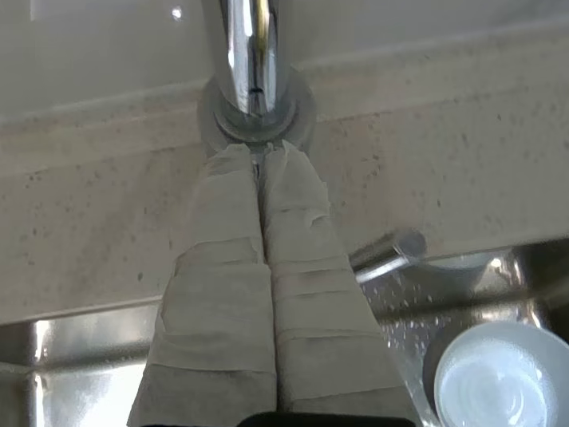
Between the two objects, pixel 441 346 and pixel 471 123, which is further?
pixel 441 346

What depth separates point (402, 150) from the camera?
12.08 inches

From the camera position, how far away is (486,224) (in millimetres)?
300

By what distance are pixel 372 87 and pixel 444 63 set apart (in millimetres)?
40

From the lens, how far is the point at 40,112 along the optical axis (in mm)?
261

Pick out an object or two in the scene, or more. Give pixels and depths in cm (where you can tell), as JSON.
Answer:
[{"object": "white bowl", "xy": [515, 394], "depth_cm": 45.9}, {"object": "faucet", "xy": [250, 10]}]

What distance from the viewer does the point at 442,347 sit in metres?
0.481

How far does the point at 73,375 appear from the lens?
1.523ft

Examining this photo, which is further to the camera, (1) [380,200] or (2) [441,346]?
(2) [441,346]

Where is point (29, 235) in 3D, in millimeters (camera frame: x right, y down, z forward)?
(-150, 13, 285)

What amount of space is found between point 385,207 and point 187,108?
125 mm

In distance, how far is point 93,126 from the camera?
275mm

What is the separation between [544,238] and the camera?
0.994 ft

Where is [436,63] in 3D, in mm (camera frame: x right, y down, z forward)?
(81, -82, 293)

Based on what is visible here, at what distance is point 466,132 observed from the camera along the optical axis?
310mm

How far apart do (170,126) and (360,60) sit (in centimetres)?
11.1

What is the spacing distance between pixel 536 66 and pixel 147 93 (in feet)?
0.712
